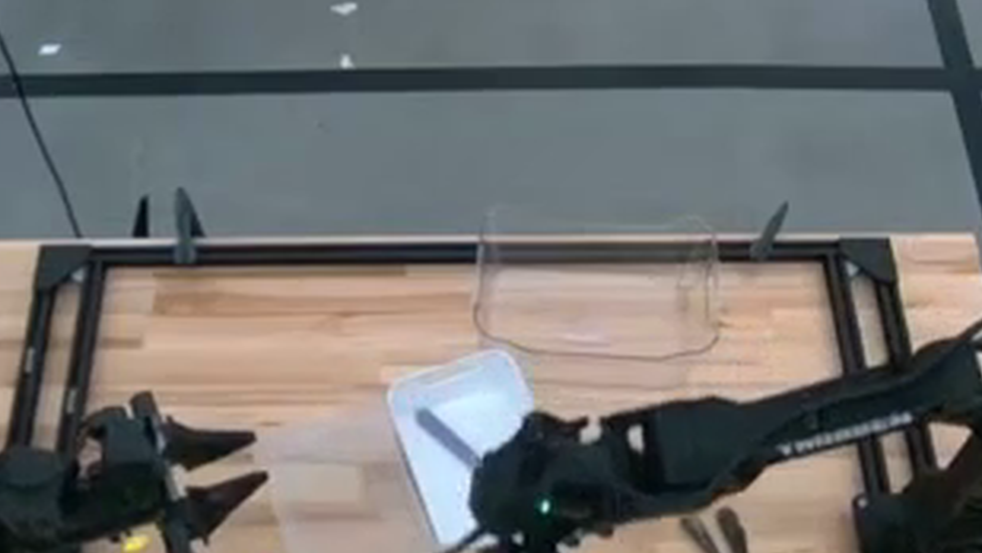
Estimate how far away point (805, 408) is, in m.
0.698
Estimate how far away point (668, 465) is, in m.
0.720
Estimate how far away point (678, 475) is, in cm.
71.5
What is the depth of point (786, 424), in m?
0.700
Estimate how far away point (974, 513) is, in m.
0.874
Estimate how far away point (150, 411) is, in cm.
90.0
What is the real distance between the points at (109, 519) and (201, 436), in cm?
10.7
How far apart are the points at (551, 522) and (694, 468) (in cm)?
15.7
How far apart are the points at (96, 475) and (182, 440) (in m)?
0.078
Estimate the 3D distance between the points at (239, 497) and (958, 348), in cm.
57.6
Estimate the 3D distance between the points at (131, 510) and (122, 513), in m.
0.008
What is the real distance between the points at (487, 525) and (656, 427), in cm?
15.8
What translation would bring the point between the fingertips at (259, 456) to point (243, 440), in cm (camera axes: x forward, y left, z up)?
1.1, 1.6, 1.4
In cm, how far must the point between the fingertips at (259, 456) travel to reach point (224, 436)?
3.6
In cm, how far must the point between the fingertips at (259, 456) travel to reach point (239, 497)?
4.3
